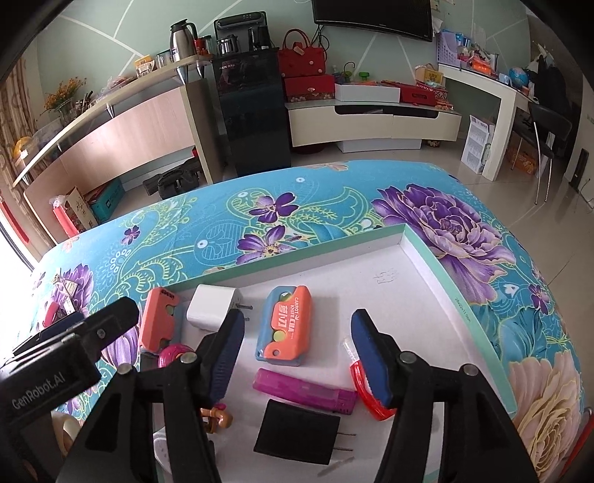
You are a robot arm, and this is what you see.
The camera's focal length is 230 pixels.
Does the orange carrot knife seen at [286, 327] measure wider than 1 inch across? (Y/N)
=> Y
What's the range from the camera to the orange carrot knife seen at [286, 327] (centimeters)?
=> about 17.9 centimeters
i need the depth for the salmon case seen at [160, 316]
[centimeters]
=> about 18.4 centimeters
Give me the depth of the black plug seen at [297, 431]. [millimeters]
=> about 116 millimeters
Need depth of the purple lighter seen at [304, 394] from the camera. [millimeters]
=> about 149 millimeters
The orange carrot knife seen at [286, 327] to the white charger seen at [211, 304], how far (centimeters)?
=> about 7.2 centimeters
